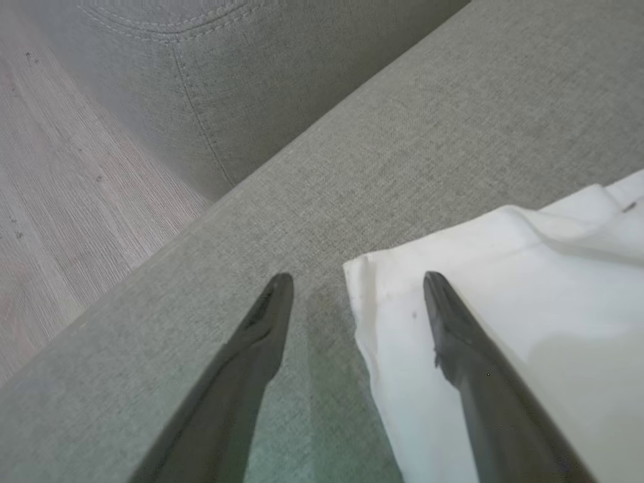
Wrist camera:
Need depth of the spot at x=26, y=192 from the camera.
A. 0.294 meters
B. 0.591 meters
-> B
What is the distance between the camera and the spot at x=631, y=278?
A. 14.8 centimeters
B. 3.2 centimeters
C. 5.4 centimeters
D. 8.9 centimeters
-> D
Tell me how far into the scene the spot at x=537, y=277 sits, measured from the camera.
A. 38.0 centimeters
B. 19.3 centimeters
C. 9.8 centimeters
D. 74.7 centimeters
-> C
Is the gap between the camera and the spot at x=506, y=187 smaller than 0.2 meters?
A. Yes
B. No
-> A
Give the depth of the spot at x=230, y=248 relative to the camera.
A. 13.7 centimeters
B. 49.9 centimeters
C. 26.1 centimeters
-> A
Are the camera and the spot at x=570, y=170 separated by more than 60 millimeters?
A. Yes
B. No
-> A
